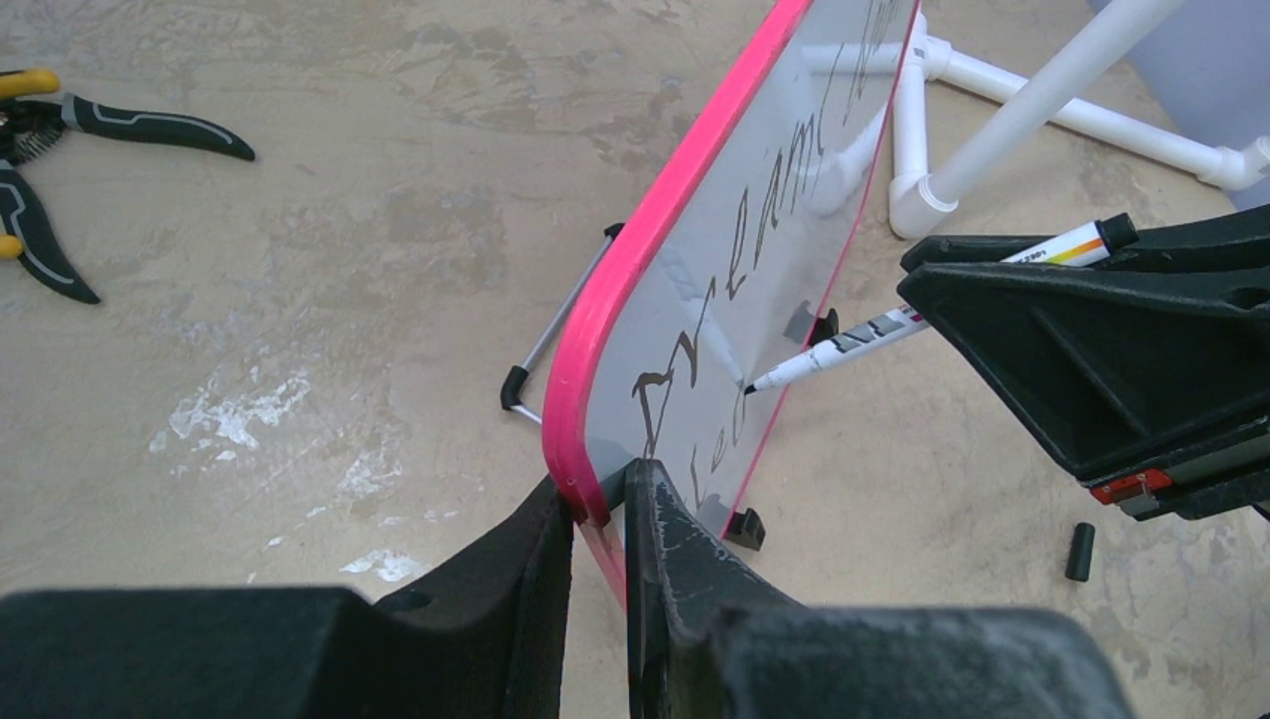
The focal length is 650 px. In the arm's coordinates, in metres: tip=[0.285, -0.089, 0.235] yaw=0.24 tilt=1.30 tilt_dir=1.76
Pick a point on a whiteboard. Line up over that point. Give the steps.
Whiteboard: pixel (707, 288)
Spot straight below the gripper: (610, 470)
Error right in the image ≈ 0.019 m
Error up in the image ≈ 0.041 m
Image right, in the arm's axes = (cos(yaw), sin(yaw)) = (cos(0.24), sin(0.24)) = (0.971, 0.238)
Image up, in the arm's axes = (-sin(yaw), cos(yaw)) = (-0.238, 0.971)
Move = error right * image right + error up * image up = 0.019 * (0.971, 0.238) + 0.041 * (-0.238, 0.971) = (0.009, 0.044) m
Goal = tip + move = (0.285, -0.089) + (0.009, 0.044) = (0.294, -0.045) m
Length of the move = sqrt(0.009^2 + 0.044^2) = 0.045 m
Lined up before moving (within 0.02 m)? 0.045 >= 0.02, so no
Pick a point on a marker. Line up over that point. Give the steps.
Marker: pixel (1082, 246)
Spot straight below the gripper: (610, 470)
Error right in the image ≈ 0.126 m
Error up in the image ≈ 0.064 m
Image right, in the arm's axes = (cos(yaw), sin(yaw)) = (cos(0.24), sin(0.24)) = (0.971, 0.238)
Image up, in the arm's axes = (-sin(yaw), cos(yaw)) = (-0.238, 0.971)
Move = error right * image right + error up * image up = 0.126 * (0.971, 0.238) + 0.064 * (-0.238, 0.971) = (0.107, 0.092) m
Goal = tip + move = (0.285, -0.089) + (0.107, 0.092) = (0.392, 0.003) m
Length of the move = sqrt(0.107^2 + 0.092^2) = 0.141 m
Lined up before moving (within 0.02 m)? 0.141 >= 0.02, so no
